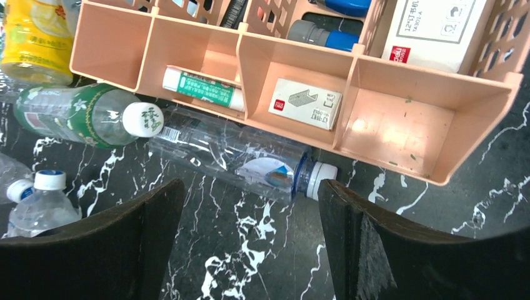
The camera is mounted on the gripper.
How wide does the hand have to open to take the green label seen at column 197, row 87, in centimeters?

1.9 cm

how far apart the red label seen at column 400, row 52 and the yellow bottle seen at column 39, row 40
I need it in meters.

0.380 m

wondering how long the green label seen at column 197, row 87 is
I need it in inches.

1.9 in

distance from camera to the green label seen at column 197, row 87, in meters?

0.235 m

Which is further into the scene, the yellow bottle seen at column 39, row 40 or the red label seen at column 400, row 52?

The yellow bottle

